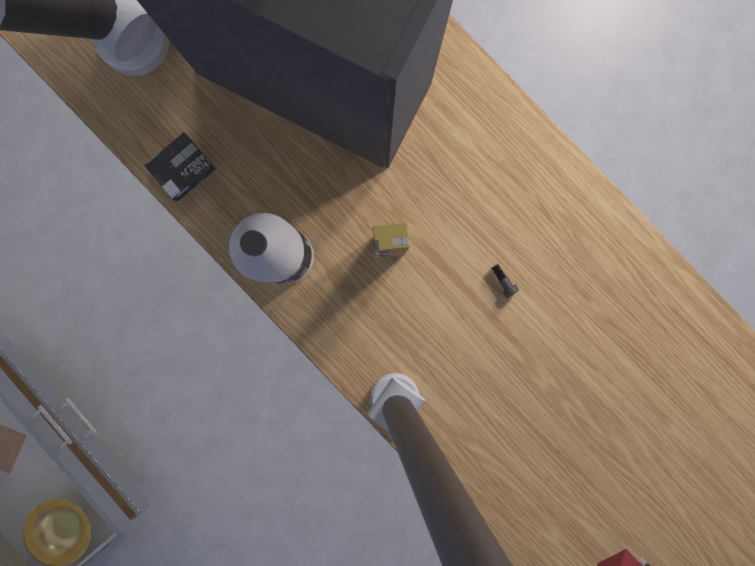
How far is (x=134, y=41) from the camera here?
40.94 inches

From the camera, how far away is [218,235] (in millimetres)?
1132

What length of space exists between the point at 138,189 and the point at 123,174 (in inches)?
2.51

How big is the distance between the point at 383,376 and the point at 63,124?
1491 millimetres

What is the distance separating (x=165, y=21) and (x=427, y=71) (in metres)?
0.340

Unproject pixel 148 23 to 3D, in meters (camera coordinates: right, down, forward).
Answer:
(-0.338, -0.384, 1.035)

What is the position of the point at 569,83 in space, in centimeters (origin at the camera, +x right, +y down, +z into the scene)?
(57.2, -59.5, 208.8)

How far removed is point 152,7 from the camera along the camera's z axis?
0.842 meters

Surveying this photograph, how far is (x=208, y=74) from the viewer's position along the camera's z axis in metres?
1.095

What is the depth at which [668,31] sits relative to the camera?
2091 millimetres

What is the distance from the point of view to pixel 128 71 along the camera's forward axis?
3.635ft

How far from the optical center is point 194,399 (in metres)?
2.075

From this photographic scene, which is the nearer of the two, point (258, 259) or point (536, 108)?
point (258, 259)

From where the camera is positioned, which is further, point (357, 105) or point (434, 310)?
point (434, 310)

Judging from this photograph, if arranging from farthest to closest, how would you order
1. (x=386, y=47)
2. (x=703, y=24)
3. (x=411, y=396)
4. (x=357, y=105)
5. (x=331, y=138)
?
(x=703, y=24) > (x=331, y=138) > (x=411, y=396) > (x=357, y=105) > (x=386, y=47)

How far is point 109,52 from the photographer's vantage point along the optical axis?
3.368 ft

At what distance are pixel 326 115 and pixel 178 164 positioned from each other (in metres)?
0.289
